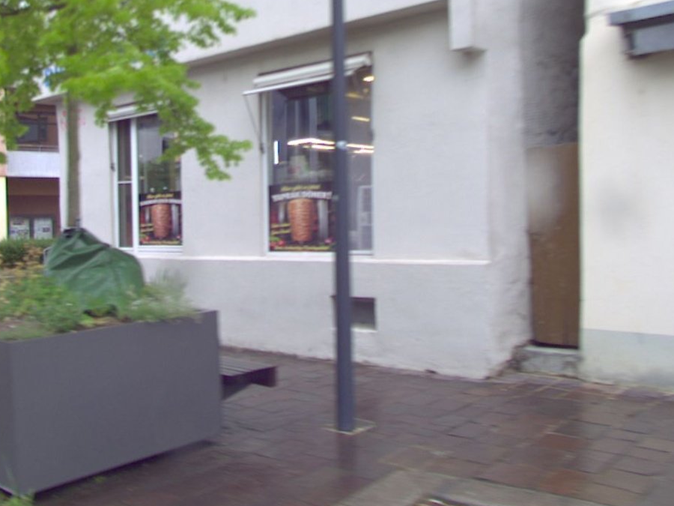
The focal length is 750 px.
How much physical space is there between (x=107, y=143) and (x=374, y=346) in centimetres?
517

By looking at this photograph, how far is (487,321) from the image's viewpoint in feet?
22.0

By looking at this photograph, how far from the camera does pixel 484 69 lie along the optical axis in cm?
683

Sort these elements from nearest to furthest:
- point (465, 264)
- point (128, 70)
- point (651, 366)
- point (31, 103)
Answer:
point (128, 70) → point (31, 103) → point (651, 366) → point (465, 264)

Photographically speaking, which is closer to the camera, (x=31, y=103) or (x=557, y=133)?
(x=31, y=103)

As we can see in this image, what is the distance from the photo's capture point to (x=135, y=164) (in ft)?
32.7

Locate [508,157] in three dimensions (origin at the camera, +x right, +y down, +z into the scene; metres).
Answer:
(1.54, -0.85, 6.99)

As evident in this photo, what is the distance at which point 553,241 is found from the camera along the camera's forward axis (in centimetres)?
708

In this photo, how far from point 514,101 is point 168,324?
3.99 metres

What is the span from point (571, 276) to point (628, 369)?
0.98 m

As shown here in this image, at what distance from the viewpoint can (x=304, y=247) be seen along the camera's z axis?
821 cm

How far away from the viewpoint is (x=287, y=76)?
26.4 feet

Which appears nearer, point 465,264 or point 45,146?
point 465,264

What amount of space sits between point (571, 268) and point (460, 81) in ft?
6.29

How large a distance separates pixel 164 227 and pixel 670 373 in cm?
609

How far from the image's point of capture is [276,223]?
8.48m

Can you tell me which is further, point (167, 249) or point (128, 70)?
point (167, 249)

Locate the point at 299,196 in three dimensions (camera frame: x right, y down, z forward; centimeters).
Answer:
(-42, -60, 821)

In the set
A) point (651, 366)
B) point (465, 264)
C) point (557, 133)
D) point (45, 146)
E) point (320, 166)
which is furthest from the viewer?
point (45, 146)

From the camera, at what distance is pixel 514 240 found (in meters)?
7.02

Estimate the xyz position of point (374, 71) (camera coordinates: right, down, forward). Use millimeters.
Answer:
(353, -1751, 7487)

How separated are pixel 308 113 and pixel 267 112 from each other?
48 centimetres

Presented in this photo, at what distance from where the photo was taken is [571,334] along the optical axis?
7091 mm
